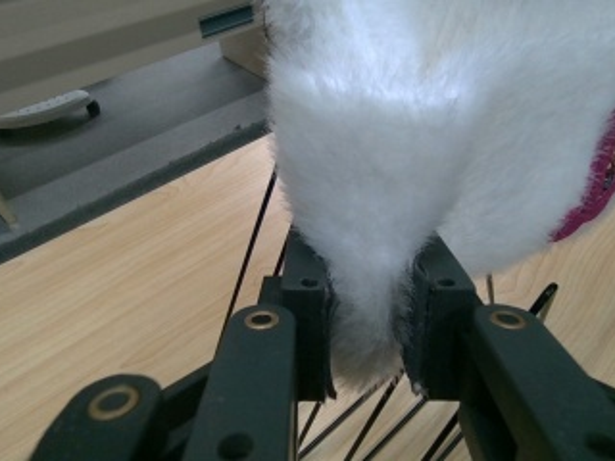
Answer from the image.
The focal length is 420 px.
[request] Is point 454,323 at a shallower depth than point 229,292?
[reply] Yep
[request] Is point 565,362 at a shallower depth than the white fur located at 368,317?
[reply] Yep
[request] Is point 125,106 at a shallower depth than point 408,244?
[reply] Nope
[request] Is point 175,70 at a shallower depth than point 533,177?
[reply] Nope
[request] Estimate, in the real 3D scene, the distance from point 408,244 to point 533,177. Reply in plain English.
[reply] I'd say 1.5 in.
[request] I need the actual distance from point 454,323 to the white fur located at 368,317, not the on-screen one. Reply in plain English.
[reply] About 0.8 in.
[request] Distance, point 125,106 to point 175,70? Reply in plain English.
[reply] I get 13.9 in.
